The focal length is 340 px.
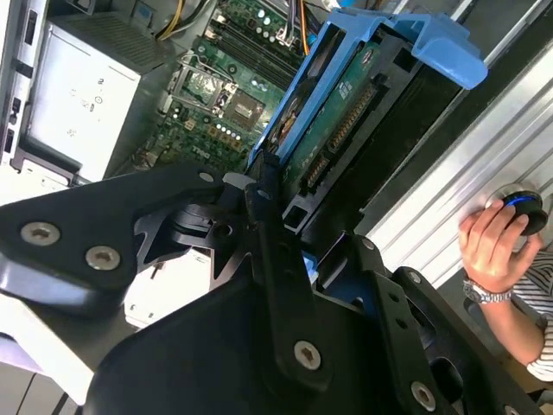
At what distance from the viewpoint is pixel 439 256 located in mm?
581

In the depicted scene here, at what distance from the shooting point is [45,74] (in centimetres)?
29.5

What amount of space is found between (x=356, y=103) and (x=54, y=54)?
288mm

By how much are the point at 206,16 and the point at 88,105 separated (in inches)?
7.05

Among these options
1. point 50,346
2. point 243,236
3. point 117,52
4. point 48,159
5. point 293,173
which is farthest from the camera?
point 48,159

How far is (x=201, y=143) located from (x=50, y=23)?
0.733ft

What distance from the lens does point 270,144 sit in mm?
203

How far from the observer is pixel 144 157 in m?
0.44

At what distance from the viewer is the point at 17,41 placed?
0.27m

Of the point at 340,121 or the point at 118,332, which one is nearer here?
the point at 118,332

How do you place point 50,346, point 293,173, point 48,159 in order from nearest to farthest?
point 50,346
point 293,173
point 48,159

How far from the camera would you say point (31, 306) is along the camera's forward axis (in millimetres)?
65

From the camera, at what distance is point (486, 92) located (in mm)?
271

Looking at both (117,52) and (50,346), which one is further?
(117,52)

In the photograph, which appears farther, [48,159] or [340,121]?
[48,159]

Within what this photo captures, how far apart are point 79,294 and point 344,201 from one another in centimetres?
9.8

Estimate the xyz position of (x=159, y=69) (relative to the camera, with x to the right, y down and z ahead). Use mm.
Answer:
(-116, -135, 340)

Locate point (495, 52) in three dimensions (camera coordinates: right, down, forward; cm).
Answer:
(17.1, -11.8, 26.3)

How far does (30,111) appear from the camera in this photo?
313 millimetres

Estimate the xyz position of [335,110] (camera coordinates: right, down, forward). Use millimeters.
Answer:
(23, -36, 131)

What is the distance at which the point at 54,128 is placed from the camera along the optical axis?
0.32 m

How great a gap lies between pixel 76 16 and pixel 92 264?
33.7 cm

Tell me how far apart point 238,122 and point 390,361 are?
0.41 meters
